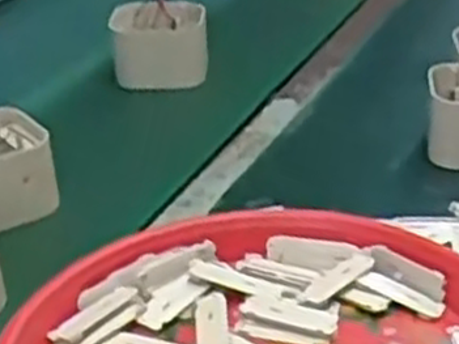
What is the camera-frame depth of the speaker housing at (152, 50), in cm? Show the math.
Edge pixels: (111, 44), (207, 44)
True span across the line of sight ≈ 9.4 cm
Span in pixels = 207 - 111 = 96 px
Focal length ≈ 960 px
Depth = focal length × true span / span in pixels = 960 × 9.4 / 96 = 94.0 cm
